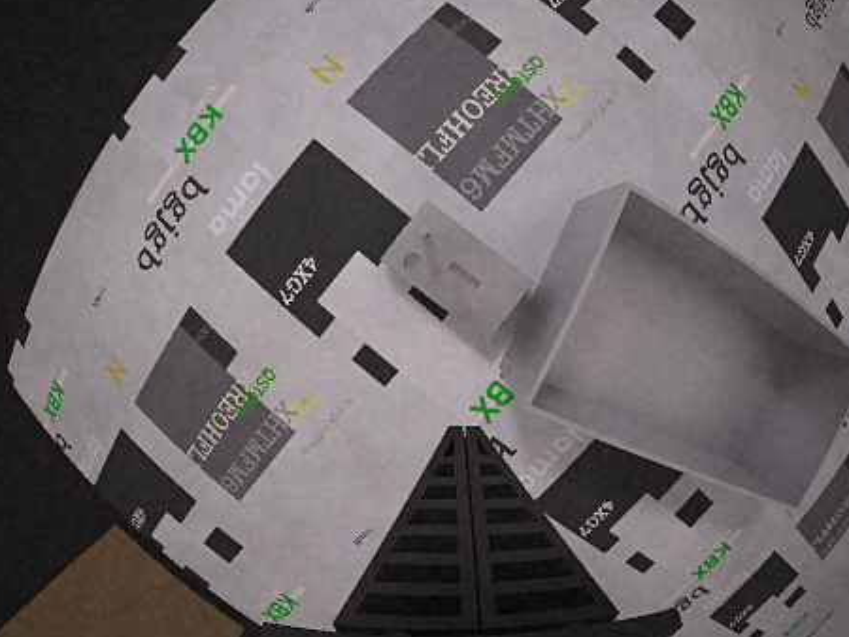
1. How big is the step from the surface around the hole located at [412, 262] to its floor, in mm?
6 mm
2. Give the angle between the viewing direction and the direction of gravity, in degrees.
8°
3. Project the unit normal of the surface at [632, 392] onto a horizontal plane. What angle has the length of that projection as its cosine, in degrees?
90°
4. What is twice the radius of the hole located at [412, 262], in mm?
12 mm
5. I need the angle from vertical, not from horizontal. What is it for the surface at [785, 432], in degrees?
0°
